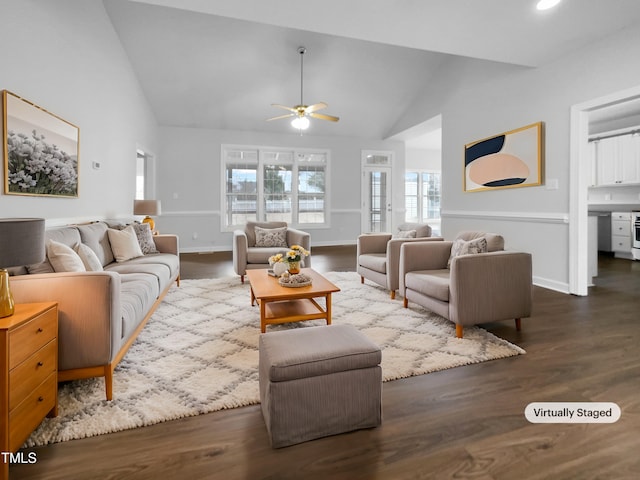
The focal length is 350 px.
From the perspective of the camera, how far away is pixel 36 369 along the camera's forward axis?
155 cm

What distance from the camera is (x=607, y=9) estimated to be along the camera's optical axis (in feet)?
10.9

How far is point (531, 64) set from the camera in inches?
173

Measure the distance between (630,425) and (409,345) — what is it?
126 cm

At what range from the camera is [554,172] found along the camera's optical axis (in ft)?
14.1

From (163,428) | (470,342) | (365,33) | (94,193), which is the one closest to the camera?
(163,428)

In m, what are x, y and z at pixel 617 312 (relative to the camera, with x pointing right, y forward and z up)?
(2.89, 3.44, -0.71)

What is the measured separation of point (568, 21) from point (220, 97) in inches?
220

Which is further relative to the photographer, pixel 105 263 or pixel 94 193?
pixel 94 193

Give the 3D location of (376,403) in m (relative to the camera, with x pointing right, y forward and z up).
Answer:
(0.27, 1.66, -0.77)

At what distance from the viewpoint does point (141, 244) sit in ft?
14.3

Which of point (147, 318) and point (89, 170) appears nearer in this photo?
point (147, 318)

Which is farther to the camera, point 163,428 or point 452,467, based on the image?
point 163,428

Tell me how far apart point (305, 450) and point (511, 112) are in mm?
5084

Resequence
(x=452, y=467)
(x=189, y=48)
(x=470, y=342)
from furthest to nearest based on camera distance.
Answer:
(x=189, y=48) → (x=470, y=342) → (x=452, y=467)

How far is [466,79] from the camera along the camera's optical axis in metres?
5.75

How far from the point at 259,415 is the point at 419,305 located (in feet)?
7.10

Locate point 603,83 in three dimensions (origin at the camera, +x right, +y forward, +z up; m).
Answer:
(2.99, 3.73, 1.65)

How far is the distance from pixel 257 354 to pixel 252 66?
5.30m

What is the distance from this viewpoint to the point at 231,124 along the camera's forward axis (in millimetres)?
7867

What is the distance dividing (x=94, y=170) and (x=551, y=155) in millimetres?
5596

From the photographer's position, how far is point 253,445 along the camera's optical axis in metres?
1.56

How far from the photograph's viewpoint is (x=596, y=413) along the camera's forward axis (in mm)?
1779
